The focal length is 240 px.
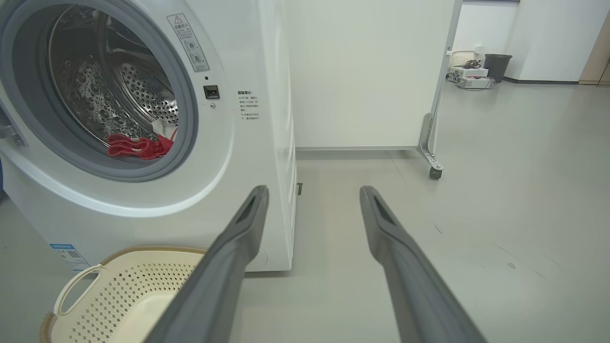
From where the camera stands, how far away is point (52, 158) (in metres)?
0.401

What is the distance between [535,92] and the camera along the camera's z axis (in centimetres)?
197.6

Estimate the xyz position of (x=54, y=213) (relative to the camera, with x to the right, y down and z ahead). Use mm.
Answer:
(-490, 87, 441)

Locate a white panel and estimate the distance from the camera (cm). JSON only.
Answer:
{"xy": [371, 72], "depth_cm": 83.9}

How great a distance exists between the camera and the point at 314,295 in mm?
519

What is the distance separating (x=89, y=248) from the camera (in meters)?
0.495

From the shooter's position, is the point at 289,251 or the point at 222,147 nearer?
the point at 222,147

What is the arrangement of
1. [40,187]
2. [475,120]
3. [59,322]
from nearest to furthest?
[59,322], [40,187], [475,120]

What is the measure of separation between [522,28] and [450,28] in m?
2.403

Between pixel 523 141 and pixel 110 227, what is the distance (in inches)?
66.14

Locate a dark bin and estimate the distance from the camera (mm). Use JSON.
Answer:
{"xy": [497, 66], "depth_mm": 2281}

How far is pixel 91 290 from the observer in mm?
415

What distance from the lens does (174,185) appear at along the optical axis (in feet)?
1.409

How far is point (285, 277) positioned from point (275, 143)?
35.2 centimetres

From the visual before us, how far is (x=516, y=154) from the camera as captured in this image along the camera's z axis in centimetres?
105.1

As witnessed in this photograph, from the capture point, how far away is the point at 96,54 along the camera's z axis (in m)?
0.561

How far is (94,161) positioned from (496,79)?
3.182m

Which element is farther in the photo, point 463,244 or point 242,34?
point 463,244

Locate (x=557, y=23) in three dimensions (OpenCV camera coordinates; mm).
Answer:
(2319, -1339, 1980)
